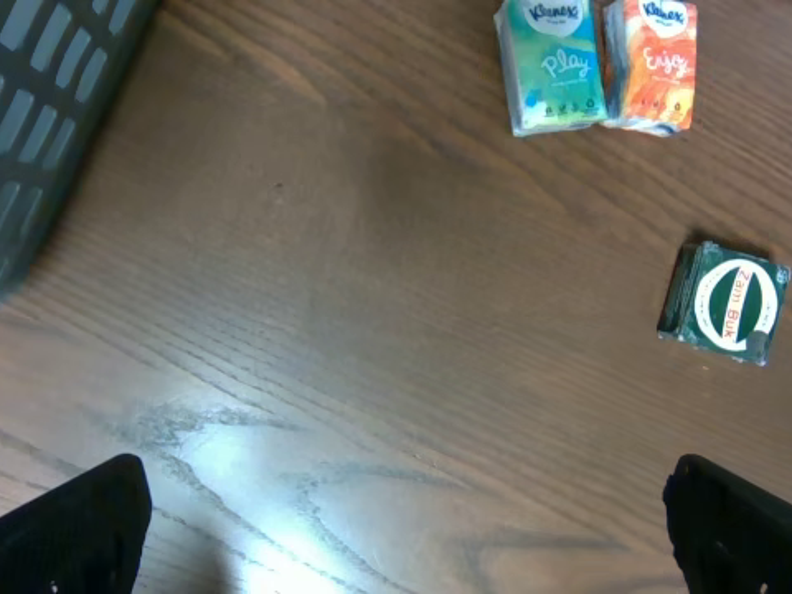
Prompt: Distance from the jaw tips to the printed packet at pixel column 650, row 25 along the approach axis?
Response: ~269 mm.

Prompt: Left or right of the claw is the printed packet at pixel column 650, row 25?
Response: Right.

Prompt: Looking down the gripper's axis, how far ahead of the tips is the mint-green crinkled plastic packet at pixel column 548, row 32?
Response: ~264 mm.

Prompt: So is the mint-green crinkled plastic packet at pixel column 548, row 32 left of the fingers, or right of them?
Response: Right.

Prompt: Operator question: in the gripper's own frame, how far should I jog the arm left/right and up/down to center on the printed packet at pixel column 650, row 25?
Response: Right 141 mm and up 79 mm.

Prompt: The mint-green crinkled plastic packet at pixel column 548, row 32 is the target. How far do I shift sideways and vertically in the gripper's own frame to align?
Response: Right 82 mm and up 75 mm.

